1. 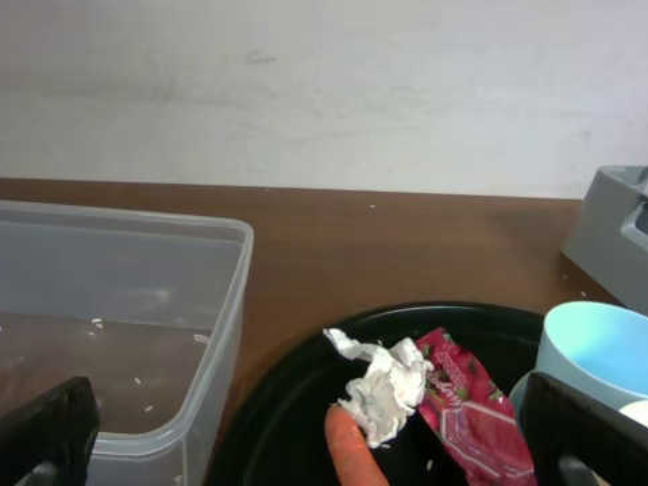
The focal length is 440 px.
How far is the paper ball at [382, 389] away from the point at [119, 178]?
about 19.4 in

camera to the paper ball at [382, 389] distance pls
about 11.3 in

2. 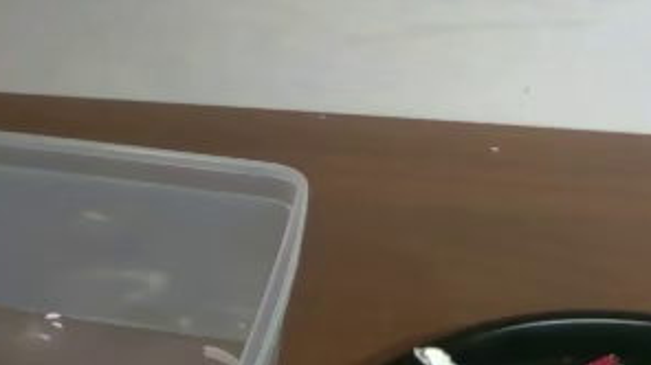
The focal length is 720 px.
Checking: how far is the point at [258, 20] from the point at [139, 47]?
about 4.2 in

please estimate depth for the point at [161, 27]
about 23.8 in

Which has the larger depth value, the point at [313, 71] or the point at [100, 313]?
the point at [313, 71]

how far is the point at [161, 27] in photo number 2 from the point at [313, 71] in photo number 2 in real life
about 5.2 in

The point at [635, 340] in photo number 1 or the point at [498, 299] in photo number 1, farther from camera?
the point at [498, 299] in photo number 1

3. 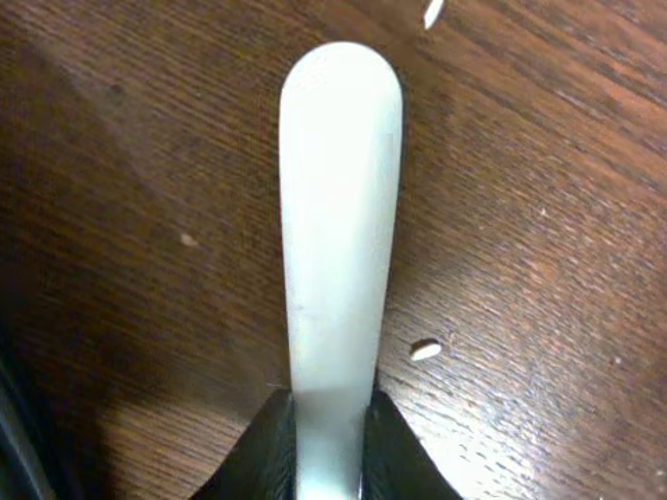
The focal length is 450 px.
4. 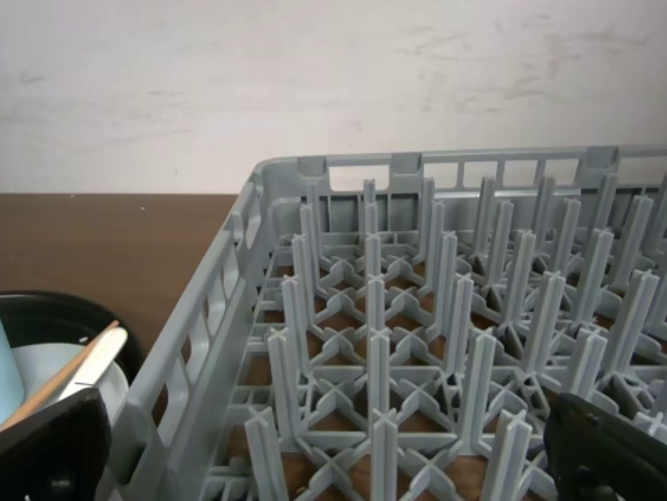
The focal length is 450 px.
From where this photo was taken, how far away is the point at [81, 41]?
about 22.8 in

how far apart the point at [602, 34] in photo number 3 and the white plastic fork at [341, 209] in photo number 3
about 2.3 in

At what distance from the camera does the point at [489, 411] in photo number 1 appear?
about 10.5 in

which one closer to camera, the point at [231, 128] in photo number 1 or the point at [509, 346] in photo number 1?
the point at [509, 346] in photo number 1

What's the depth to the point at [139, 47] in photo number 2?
about 24.2 in

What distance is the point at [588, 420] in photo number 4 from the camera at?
about 3.2 in

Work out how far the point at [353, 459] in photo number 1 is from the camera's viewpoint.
about 9.8 in

